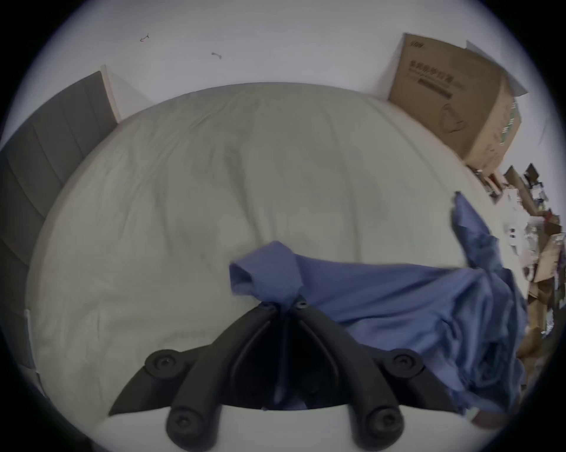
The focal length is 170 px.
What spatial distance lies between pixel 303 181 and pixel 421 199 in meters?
0.172

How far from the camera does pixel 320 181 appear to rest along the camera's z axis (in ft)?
0.598

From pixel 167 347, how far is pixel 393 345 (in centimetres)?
17.5

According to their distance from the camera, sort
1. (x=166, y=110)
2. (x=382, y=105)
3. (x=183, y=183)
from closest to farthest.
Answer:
(x=183, y=183)
(x=166, y=110)
(x=382, y=105)

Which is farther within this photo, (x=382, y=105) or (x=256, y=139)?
(x=382, y=105)

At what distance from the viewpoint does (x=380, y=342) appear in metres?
0.096

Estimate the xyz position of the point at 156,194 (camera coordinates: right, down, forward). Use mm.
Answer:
(-156, -39, 165)

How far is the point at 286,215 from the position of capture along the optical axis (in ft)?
0.504

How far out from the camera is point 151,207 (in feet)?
0.504

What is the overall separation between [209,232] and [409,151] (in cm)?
39.3

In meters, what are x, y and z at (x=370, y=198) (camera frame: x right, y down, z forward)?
(0.100, -0.033, 0.174)

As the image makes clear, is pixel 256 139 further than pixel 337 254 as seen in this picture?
Yes

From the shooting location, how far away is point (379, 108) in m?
0.486

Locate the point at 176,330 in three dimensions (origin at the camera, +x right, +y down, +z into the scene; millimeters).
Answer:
(-79, 77, 92)

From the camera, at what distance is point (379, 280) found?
4.75 inches

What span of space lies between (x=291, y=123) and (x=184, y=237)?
0.269 meters

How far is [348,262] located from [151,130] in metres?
0.516

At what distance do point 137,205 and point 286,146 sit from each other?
21.5 centimetres

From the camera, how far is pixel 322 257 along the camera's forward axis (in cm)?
13.2

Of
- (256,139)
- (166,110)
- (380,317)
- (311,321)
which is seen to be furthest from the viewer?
(166,110)

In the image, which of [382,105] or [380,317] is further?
[382,105]

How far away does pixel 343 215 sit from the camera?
157 millimetres

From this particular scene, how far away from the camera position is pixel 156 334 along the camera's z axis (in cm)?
8.7
